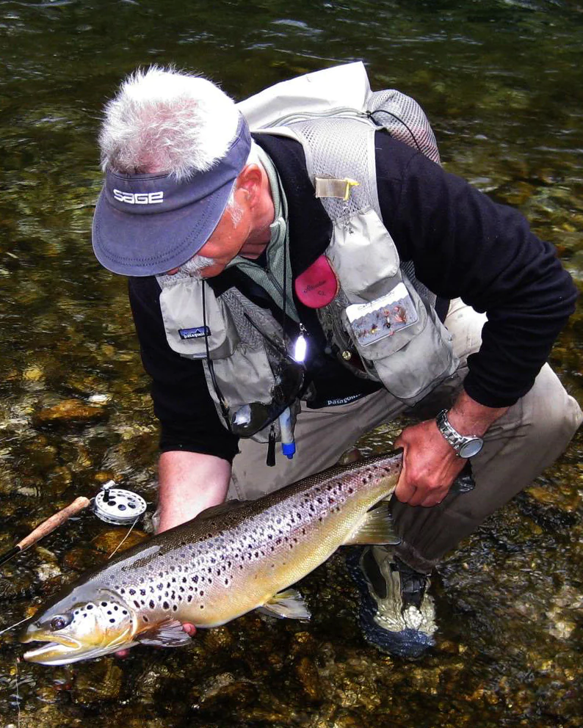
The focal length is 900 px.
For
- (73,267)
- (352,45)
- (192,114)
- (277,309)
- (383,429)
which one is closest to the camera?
(192,114)

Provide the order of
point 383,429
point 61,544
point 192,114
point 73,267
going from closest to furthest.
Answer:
1. point 192,114
2. point 61,544
3. point 383,429
4. point 73,267

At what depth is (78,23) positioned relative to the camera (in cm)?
938

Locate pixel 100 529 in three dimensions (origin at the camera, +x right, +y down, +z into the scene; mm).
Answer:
(-745, 645, 3512)

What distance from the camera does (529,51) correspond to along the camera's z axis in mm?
8961

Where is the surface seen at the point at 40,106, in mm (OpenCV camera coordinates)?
(-2073, -2121, 7426)

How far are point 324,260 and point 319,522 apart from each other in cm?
85

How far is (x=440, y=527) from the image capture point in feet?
9.90

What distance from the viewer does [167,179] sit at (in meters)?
2.36

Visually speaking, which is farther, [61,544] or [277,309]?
[61,544]

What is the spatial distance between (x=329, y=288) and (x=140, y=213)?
2.06 ft

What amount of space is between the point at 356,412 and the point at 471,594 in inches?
31.0

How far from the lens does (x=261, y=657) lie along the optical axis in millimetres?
3045

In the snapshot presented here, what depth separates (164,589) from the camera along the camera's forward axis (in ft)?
8.81

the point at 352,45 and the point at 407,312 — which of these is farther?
the point at 352,45

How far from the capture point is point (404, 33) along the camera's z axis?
9.38 meters

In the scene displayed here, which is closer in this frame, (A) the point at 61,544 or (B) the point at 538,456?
(B) the point at 538,456

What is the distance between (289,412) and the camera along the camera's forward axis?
3.02 m

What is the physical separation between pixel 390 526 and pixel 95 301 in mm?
2614

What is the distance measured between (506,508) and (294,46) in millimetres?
6480

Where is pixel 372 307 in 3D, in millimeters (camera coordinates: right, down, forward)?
(243, -170, 2695)

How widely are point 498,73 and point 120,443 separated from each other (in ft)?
19.7

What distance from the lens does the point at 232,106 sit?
2482 millimetres
